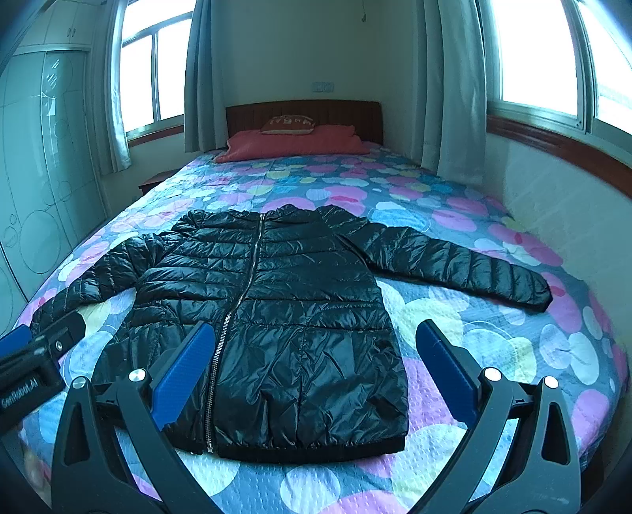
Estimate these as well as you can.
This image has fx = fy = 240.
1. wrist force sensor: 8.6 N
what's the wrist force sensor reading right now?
the wrist force sensor reads 8.6 N.
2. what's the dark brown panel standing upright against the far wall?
it's the headboard of the bed.
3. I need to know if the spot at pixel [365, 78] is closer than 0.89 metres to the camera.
no
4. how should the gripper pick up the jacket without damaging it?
pinch the fabric gently, avoiding the zipper
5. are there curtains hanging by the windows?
yes, there are curtains beside both windows.
